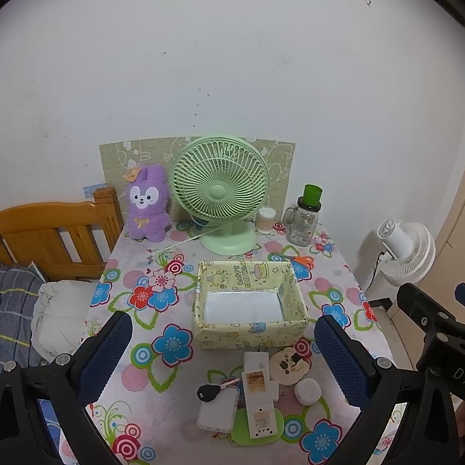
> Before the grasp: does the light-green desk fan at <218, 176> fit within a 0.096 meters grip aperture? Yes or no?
No.
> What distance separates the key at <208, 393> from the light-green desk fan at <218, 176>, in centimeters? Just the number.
39.9
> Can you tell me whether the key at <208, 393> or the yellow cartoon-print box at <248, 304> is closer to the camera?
key
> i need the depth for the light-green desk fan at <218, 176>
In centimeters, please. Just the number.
42.5
